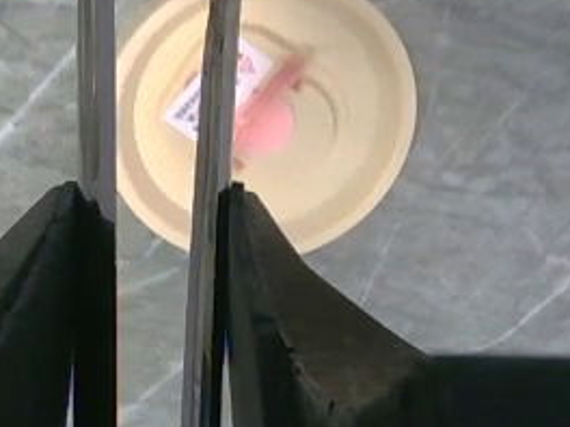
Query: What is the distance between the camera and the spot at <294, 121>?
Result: 313 mm.
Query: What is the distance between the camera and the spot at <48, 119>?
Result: 310 mm.
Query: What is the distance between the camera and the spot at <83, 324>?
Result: 131 mm.
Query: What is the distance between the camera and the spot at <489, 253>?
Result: 380 mm.
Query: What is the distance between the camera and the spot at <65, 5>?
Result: 291 mm.
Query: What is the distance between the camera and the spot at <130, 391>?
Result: 377 mm.
